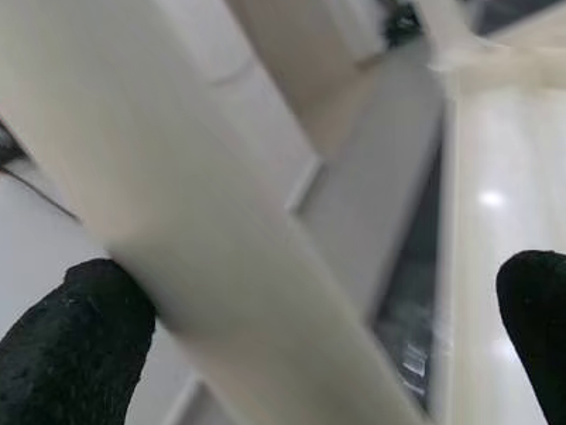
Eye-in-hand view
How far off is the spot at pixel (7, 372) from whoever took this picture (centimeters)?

~6.4 centimeters

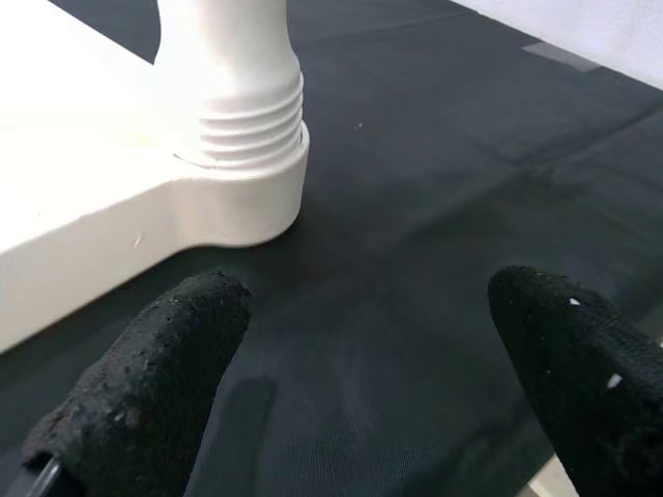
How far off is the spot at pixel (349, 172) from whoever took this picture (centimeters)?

~26.6 centimeters

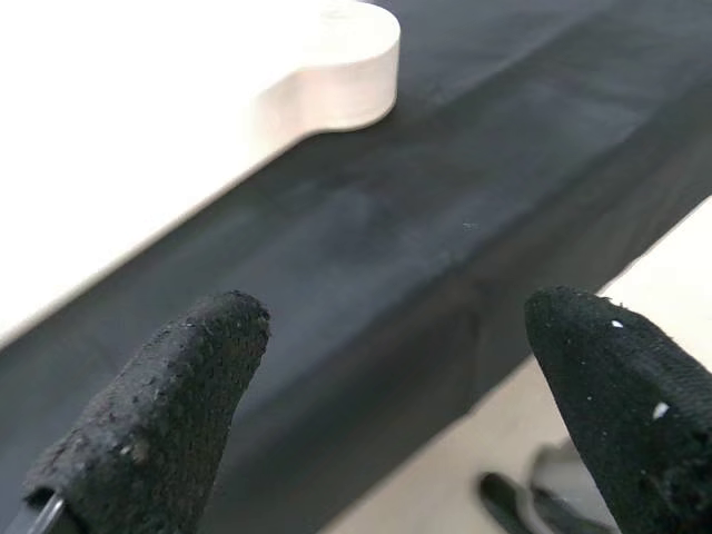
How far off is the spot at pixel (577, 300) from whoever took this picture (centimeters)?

~8.9 centimeters

